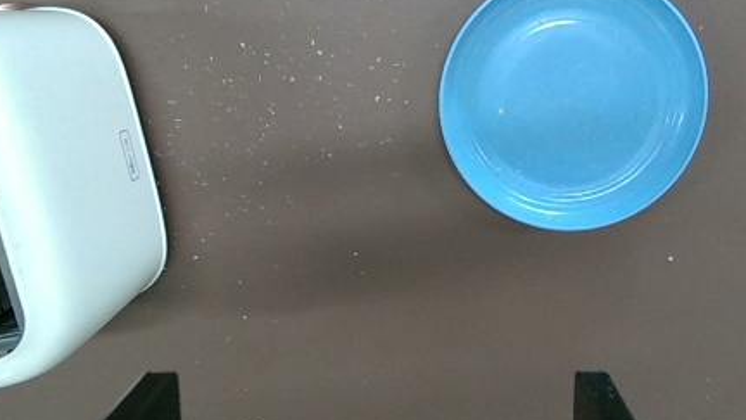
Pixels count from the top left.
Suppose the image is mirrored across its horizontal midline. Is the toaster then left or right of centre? Left
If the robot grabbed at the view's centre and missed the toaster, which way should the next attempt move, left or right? Left
